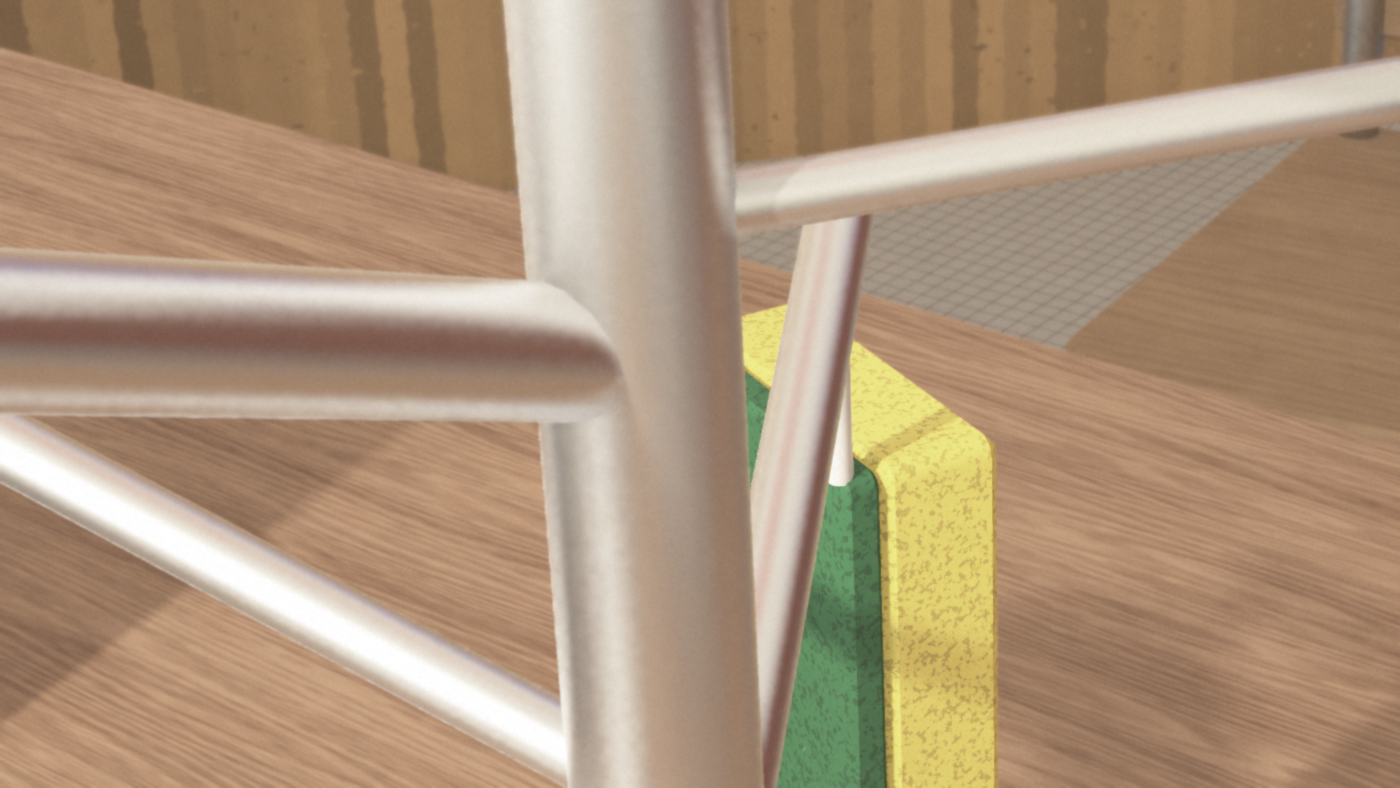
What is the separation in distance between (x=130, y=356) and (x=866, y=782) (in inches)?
8.99

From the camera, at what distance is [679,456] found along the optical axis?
0.847 feet

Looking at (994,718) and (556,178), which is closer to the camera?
(556,178)

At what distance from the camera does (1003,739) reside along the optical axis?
0.689m

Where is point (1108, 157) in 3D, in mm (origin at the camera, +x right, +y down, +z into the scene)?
(36, -21, 258)

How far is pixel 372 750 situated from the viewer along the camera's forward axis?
27.47 inches

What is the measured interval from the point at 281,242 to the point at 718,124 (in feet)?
2.427

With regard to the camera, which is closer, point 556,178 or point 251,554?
point 556,178

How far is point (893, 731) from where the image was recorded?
42.6cm

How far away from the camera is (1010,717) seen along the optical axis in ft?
2.288

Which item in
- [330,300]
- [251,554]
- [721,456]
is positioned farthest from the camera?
[251,554]

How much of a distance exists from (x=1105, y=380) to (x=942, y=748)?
1.428ft

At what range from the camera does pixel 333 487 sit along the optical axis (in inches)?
32.19

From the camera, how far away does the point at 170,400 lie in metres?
0.221

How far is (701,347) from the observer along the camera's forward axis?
0.836 feet

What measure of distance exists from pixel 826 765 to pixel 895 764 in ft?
0.036

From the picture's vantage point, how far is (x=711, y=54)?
245mm

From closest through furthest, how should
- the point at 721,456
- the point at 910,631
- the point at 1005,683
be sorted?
the point at 721,456
the point at 910,631
the point at 1005,683

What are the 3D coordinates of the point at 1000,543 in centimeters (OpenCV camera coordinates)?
(8.0, 4.0, 77.2)

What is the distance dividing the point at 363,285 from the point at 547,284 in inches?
0.90

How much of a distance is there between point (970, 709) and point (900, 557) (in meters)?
0.031

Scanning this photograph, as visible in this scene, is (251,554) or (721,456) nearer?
(721,456)

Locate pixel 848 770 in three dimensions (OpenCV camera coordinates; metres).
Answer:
(0.022, 0.055, 0.426)
